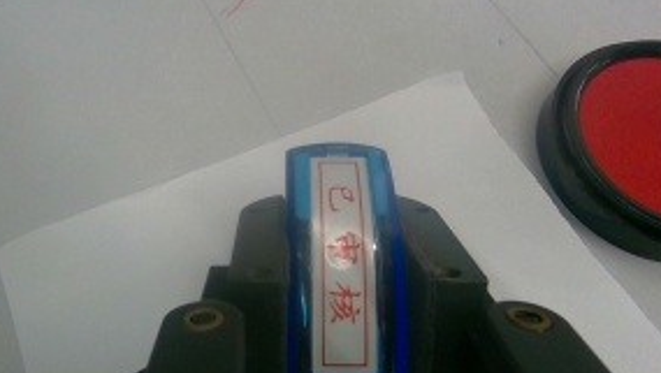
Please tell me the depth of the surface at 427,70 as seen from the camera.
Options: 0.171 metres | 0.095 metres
0.171 metres
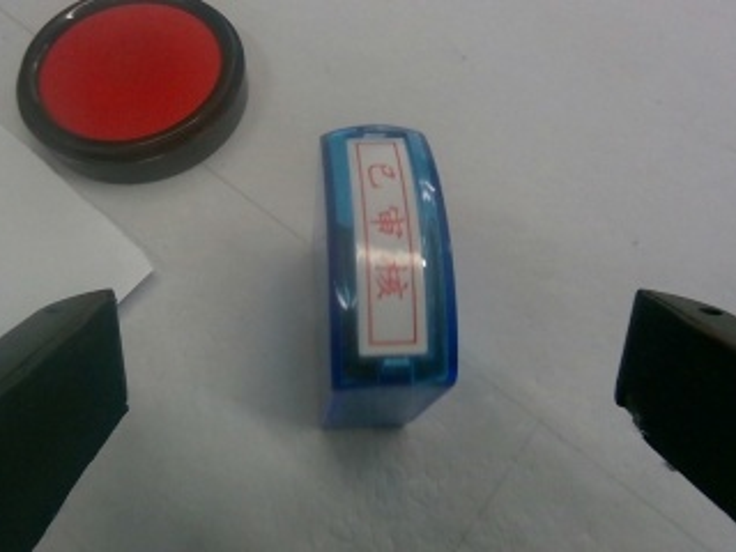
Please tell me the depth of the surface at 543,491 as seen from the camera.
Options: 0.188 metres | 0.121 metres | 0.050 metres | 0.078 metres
0.121 metres
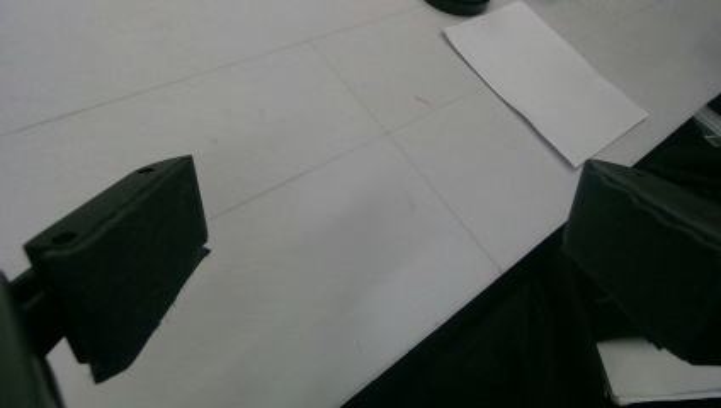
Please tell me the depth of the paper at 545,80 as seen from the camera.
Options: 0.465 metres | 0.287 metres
0.287 metres
